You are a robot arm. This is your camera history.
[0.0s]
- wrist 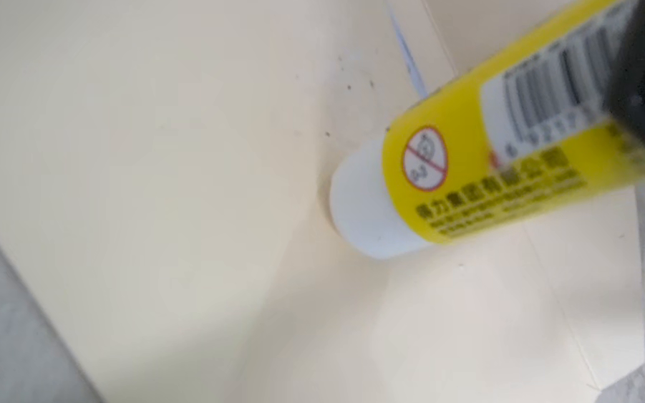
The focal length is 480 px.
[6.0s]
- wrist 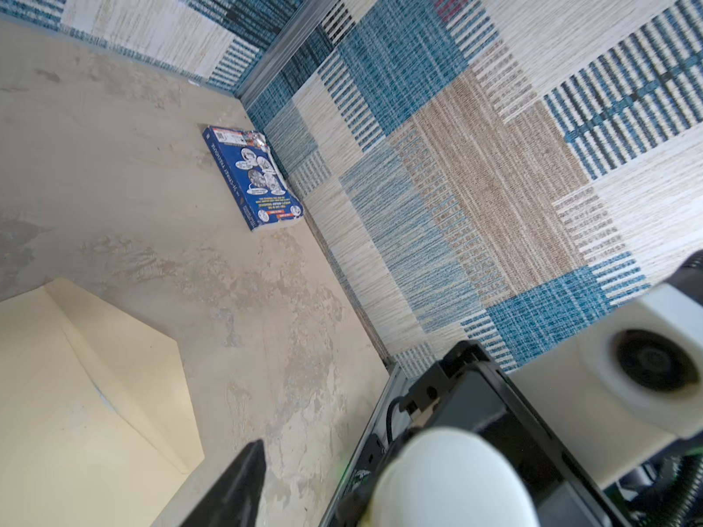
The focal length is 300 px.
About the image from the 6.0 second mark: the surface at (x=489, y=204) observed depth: 569 mm
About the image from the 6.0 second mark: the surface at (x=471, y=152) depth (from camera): 562 mm
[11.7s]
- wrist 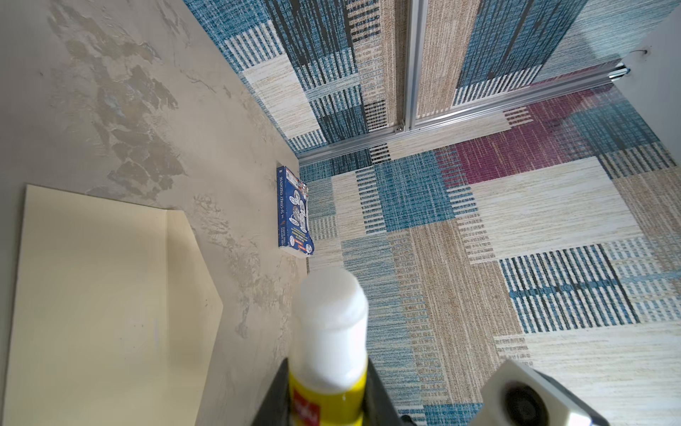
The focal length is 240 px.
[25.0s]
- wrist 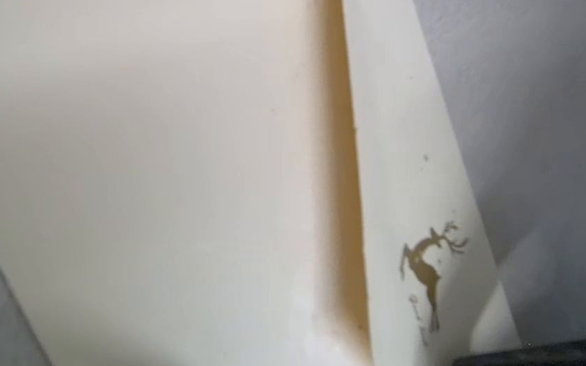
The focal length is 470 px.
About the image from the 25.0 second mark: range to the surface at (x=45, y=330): 84 mm
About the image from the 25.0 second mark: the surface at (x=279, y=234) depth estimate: 109 mm
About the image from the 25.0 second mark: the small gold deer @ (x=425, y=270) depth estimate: 134 mm
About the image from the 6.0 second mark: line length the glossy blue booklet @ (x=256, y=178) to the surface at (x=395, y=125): 302 mm
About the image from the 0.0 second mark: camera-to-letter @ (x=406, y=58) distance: 124 mm
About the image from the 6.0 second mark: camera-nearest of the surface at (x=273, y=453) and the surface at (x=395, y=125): the surface at (x=273, y=453)
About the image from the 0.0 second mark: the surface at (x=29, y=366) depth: 77 mm
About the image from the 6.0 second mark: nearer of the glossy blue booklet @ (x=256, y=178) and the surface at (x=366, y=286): the glossy blue booklet @ (x=256, y=178)
